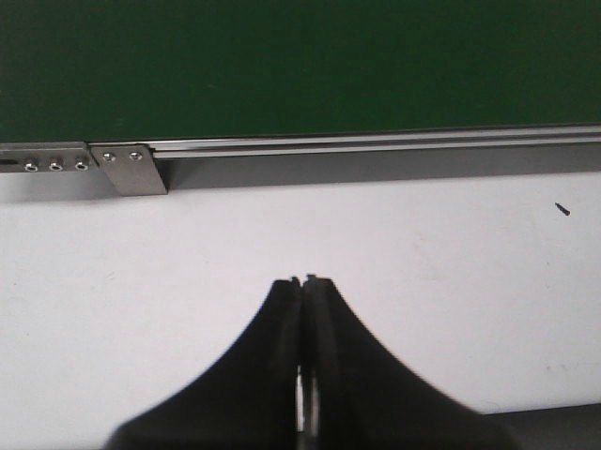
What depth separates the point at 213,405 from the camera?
2.56 inches

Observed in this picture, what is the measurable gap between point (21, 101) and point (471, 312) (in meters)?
0.318

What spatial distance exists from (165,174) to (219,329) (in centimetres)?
12.3

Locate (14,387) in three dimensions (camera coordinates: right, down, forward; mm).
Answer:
(-175, 112, 283)

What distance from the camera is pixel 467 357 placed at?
0.310 meters

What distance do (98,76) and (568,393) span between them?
35.8cm

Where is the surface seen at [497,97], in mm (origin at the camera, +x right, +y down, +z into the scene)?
(127, -70, 301)

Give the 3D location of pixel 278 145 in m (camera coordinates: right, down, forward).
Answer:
(-0.015, -0.038, 0.296)

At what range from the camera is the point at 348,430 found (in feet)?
0.208

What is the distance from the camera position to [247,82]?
0.925ft

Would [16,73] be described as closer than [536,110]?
Yes

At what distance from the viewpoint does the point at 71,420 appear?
0.913 feet

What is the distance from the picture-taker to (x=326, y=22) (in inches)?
10.82

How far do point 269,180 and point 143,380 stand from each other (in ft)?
0.530

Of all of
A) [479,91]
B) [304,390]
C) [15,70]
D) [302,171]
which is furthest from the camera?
[302,171]

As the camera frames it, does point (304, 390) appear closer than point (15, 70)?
Yes

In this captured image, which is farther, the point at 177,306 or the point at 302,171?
the point at 302,171

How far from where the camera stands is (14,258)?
31.5cm

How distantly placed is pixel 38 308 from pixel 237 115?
181 millimetres

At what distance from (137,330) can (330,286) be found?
0.746 feet

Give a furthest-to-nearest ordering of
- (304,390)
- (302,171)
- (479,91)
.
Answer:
(302,171) → (479,91) → (304,390)

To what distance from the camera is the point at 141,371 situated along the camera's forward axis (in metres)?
0.292

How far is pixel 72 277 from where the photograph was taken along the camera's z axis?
313 millimetres
